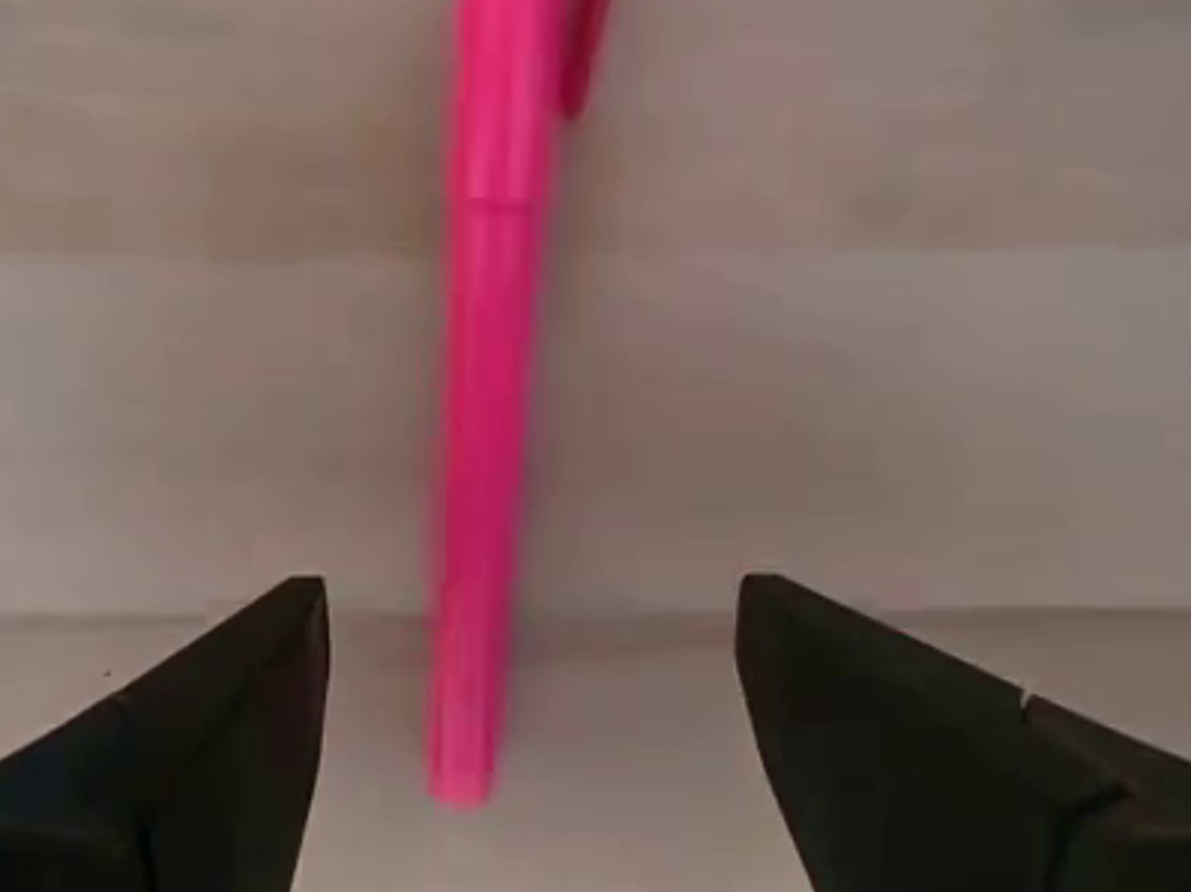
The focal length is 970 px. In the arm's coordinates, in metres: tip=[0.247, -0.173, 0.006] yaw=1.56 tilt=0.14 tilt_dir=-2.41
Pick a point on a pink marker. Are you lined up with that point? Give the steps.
Pink marker: at (498, 333)
Spot straight below the gripper: (545, 567)
Error right in the picture: about -0.005 m
Error up in the picture: about 0.032 m
Picture right, in the arm's axes = (cos(yaw), sin(yaw)) = (cos(1.56), sin(1.56)) = (0.011, 1.000)
Picture up, in the arm's axes = (-sin(yaw), cos(yaw)) = (-1.000, 0.011)
Move = error right * picture right + error up * picture up = -0.005 * (0.011, 1.000) + 0.032 * (-1.000, 0.011) = (-0.032, -0.005) m
Goal = tip + move = (0.247, -0.173) + (-0.032, -0.005) = (0.215, -0.178) m
Distance to move = sqrt((-0.032)^2 + (-0.005)^2) = 0.032 m
Lined up (within 0.02 m)? 0.032 >= 0.02, so no
